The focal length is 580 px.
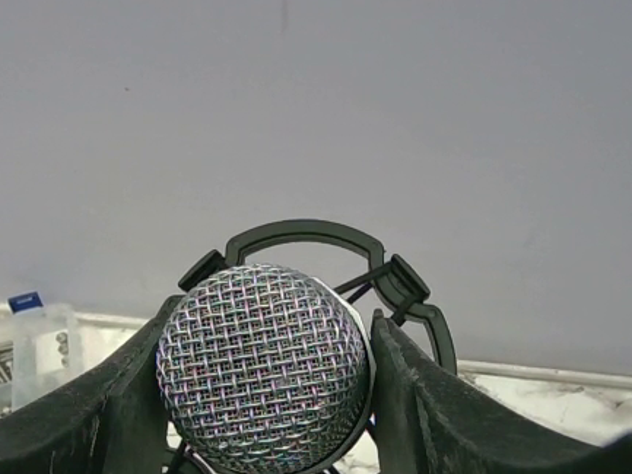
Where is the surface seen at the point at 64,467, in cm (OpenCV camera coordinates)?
(-3.0, 2.7, 6.5)

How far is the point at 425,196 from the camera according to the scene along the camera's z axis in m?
0.35

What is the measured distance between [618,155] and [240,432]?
27.1 cm

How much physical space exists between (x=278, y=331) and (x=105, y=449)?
0.05 meters

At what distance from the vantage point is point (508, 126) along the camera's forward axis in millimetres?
300

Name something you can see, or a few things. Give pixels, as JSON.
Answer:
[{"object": "mount ring", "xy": [310, 242]}]

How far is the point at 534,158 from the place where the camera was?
316 millimetres

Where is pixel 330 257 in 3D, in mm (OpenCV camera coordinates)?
(10, 15, 412)

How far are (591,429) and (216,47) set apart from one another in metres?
0.42

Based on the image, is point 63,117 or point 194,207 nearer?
point 63,117

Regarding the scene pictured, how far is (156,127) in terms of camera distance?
0.33m

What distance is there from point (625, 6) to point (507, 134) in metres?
0.08

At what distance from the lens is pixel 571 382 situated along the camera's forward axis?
0.50 meters

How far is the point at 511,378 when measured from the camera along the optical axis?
0.50 metres

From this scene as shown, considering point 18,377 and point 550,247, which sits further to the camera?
point 18,377

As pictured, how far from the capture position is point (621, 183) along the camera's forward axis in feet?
1.06

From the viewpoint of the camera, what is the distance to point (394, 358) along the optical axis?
111 millimetres

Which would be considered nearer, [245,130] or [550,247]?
[245,130]
